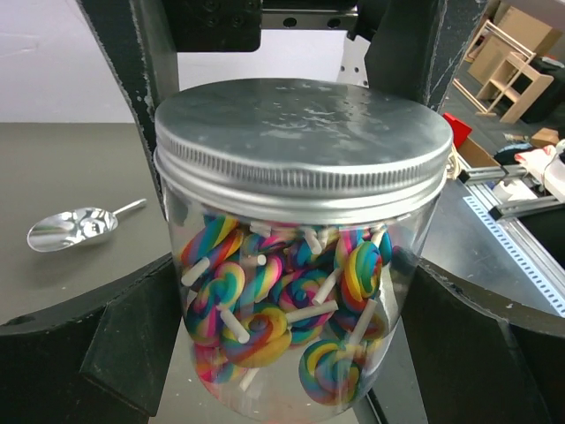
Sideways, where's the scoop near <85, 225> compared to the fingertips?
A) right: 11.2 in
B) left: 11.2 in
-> B
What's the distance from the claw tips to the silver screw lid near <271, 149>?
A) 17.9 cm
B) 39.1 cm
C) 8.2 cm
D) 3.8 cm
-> C
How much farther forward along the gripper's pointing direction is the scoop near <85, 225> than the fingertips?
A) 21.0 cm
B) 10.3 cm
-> A
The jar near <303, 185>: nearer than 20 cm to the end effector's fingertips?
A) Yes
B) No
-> A
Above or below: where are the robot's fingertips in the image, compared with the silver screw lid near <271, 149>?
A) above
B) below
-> B
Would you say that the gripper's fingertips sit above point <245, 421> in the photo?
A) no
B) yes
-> B
